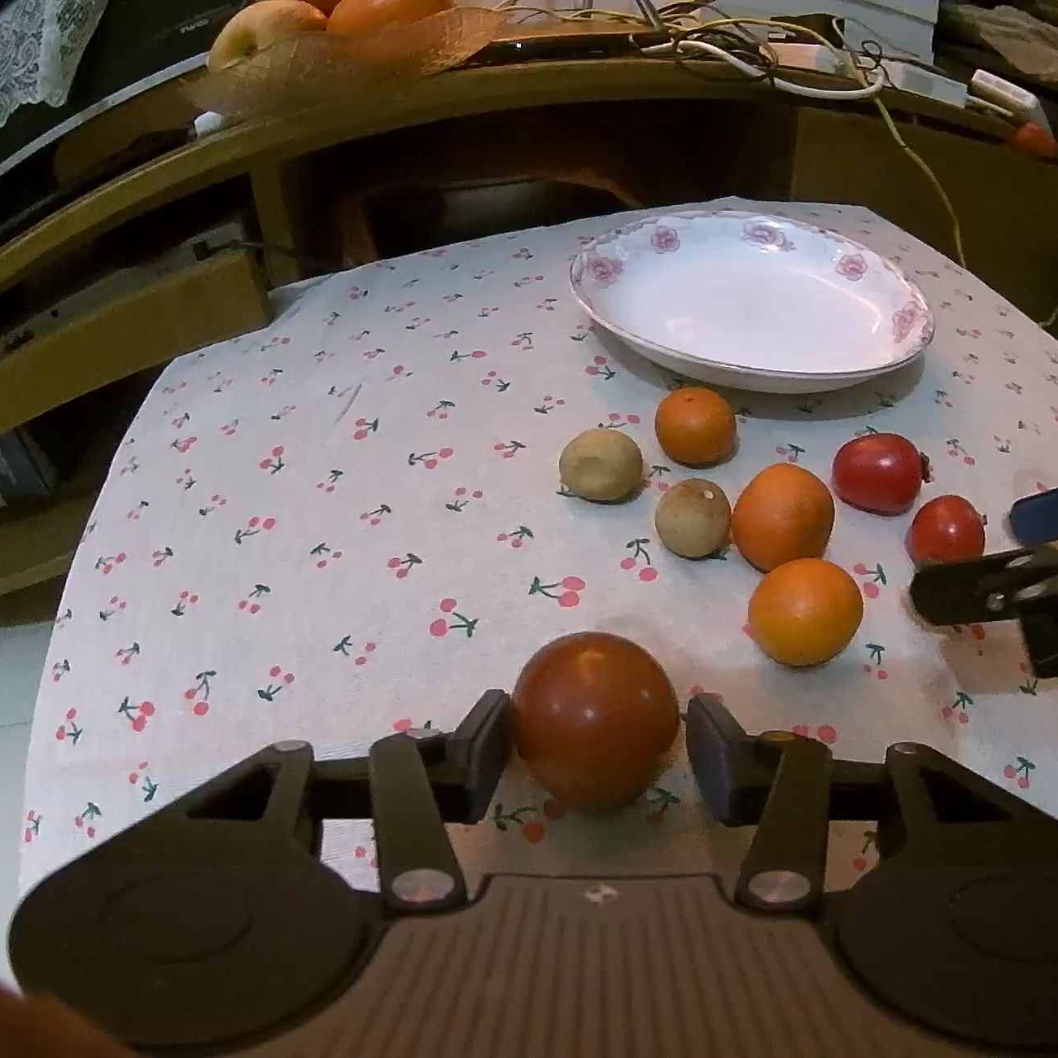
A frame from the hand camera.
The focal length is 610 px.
what depth is the empty floral plate at (758, 237) at
(1) 32.2 cm (2) 58.8 cm
1
If I'm looking through this camera, how far away is the cluttered wooden shelf at (514, 98)?
(1) 58.3 cm (2) 31.1 cm
2
Which is farther out, the dark red tomato at (596, 721) or the white cherry-print tablecloth at (311, 489)?
(1) the white cherry-print tablecloth (2) the dark red tomato
1
What width must the gripper clear to close on the dark red tomato at (596, 721)?
(1) 2.7 cm (2) 4.0 cm (3) 5.8 cm (4) 8.5 cm
2
